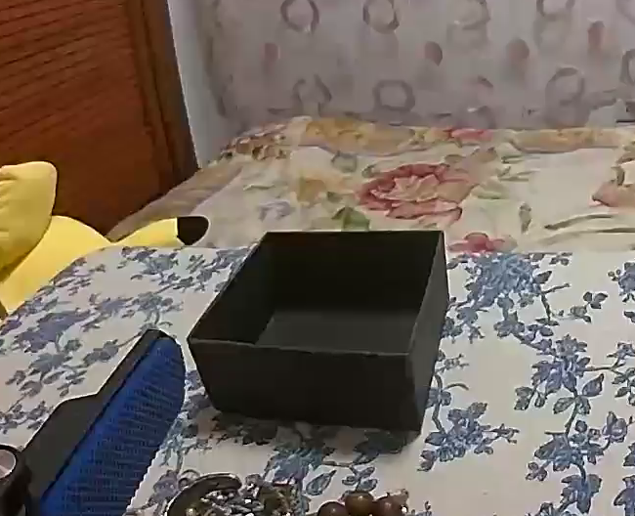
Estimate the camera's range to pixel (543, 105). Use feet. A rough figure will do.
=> 7 feet.
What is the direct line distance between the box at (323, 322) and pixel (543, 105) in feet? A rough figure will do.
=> 6 feet.
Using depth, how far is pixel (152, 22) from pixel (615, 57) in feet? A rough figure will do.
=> 5 feet.
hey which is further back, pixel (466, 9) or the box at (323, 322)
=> Pixel (466, 9).
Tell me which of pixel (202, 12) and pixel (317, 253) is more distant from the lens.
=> Pixel (202, 12).
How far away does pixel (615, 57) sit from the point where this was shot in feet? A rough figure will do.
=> 6 feet.
